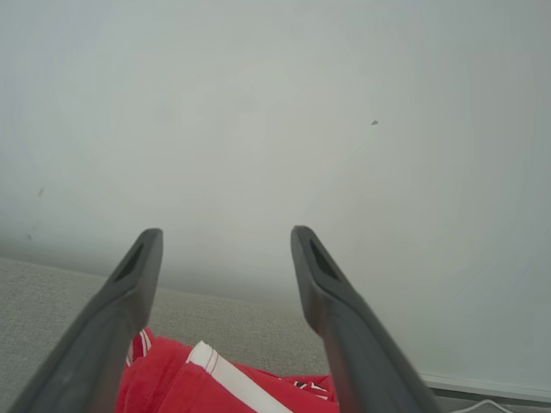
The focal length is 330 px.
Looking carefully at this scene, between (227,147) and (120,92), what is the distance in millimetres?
148

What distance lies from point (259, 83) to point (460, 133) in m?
0.261

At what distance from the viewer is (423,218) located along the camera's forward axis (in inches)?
19.23

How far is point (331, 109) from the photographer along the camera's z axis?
40.5cm

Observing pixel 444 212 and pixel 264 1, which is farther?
pixel 444 212

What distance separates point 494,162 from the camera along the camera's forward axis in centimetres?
45.7

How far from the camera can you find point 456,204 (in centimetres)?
48.2

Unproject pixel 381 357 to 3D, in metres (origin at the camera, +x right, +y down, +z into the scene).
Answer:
(0.020, 0.029, 0.065)

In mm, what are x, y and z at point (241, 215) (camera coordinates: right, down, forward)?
(-49, 13, 467)

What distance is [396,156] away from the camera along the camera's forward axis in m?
0.439

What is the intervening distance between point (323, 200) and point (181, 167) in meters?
0.201

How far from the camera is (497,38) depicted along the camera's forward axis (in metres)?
0.400

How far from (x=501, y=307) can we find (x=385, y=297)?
0.197m

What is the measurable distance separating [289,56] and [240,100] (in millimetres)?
75

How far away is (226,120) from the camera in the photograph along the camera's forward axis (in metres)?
0.401

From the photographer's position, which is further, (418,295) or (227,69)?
(418,295)

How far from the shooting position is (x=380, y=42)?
386 mm

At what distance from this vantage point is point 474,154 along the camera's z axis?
0.448m

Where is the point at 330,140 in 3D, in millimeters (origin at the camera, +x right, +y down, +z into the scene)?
(69, -84, 420)

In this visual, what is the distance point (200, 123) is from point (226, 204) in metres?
0.118

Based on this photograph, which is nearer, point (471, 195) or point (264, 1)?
point (264, 1)
